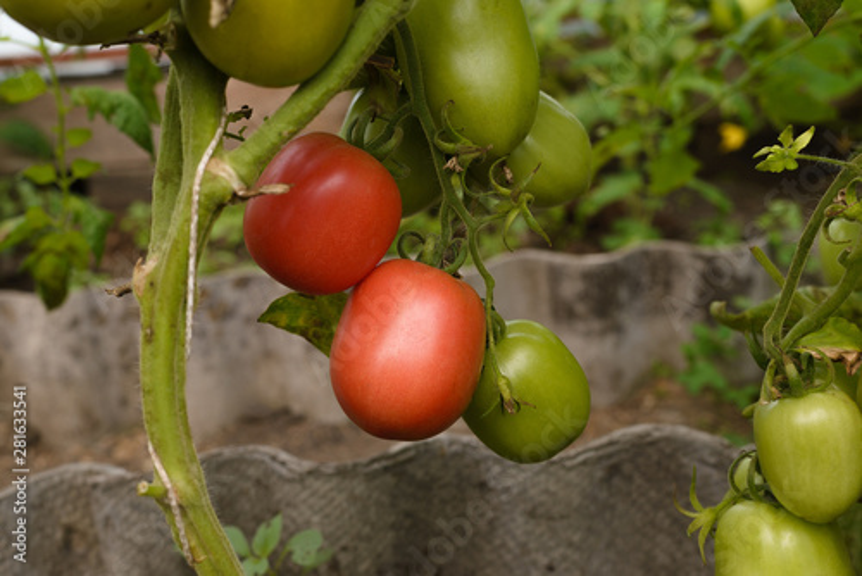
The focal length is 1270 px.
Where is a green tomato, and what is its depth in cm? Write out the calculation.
Position in the image: (535, 394)
Edges: (518, 461), (543, 326)
Apparent span = sqrt((543 - 518)**2 + (461 - 326)**2) = 137 px
True span ~ 5.4 cm
Depth = focal length * true span / apparent span = 1270 * 5.4 / 137 = 50.1 cm
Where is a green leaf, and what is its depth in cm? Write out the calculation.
Position in the image: (307, 316)
Edges: (264, 313), (337, 319)
Apparent span = sqrt((337 - 264)**2 + (319 - 313)**2) = 73 px
True span ~ 3.0 cm
Depth = focal length * true span / apparent span = 1270 * 3.0 / 73 = 52.2 cm
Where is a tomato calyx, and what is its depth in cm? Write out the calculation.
Position in the image: (730, 499)
Edges: (687, 532), (757, 468)
Apparent span = sqrt((757 - 687)**2 + (532 - 468)**2) = 95 px
True span ~ 3.9 cm
Depth = focal length * true span / apparent span = 1270 * 3.9 / 95 = 52.1 cm
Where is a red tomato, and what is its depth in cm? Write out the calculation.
Position in the image: (407, 350)
Edges: (385, 437), (430, 266)
Apparent span = sqrt((430 - 385)**2 + (437 - 266)**2) = 177 px
True span ~ 6.3 cm
Depth = focal length * true span / apparent span = 1270 * 6.3 / 177 = 45.2 cm
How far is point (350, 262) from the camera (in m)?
0.458
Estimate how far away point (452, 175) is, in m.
0.467
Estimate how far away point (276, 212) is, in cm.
45.3
